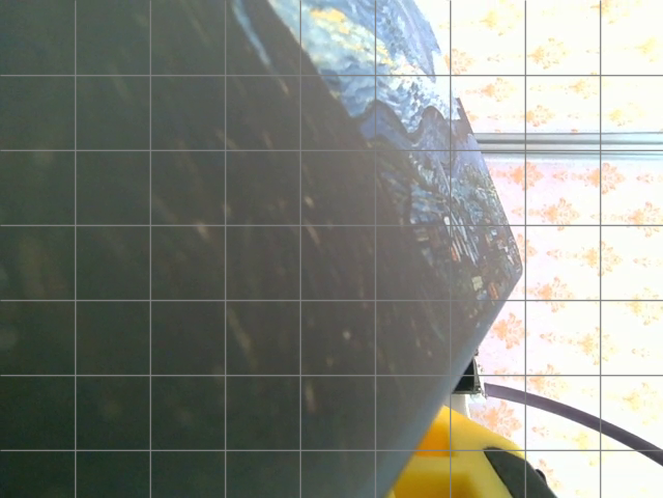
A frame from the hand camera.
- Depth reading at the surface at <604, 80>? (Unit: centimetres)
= 58.1
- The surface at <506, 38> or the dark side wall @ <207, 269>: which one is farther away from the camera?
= surface at <506, 38>
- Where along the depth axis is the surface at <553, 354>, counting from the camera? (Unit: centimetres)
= 64.2
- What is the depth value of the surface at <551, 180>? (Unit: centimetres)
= 72.1
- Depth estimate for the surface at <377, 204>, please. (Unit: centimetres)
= 7.0
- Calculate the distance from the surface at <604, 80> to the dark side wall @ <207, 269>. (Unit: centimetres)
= 71.9
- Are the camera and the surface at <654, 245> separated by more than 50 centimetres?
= yes
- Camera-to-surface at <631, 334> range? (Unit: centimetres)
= 61.4
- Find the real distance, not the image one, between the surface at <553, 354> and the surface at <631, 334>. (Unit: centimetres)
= 11.3
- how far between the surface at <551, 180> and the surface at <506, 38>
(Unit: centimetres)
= 28.4
